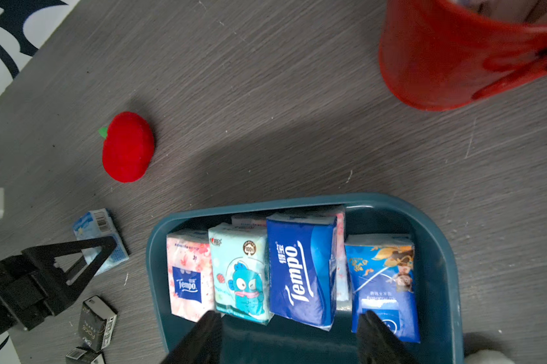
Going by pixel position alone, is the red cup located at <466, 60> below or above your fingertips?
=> above
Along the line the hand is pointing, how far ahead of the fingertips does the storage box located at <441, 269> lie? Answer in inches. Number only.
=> 1.3
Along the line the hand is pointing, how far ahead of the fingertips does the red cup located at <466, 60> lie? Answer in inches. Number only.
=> 1.7
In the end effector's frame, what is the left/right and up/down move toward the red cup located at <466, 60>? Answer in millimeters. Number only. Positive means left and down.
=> [-71, -94]
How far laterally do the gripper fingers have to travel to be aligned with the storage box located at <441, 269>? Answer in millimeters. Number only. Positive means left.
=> -84
